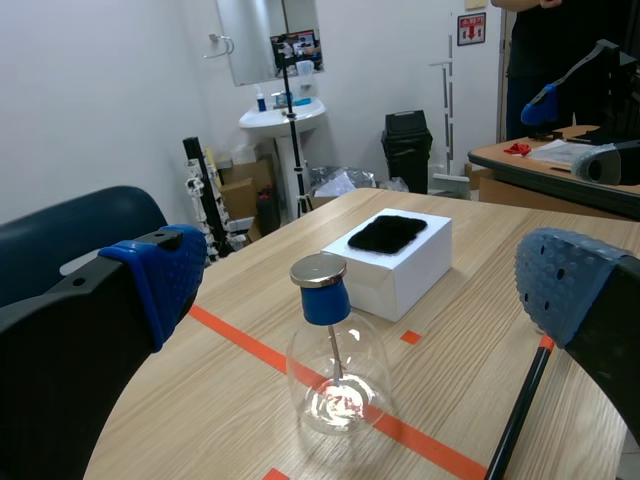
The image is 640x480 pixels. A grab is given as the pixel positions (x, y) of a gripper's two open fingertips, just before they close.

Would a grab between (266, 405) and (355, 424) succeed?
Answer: No

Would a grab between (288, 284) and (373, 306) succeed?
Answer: Yes

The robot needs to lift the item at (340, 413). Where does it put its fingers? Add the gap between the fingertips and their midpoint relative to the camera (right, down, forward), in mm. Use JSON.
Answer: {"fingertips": [[282, 325], [373, 286]], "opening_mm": 85, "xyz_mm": [6, 47, 320]}

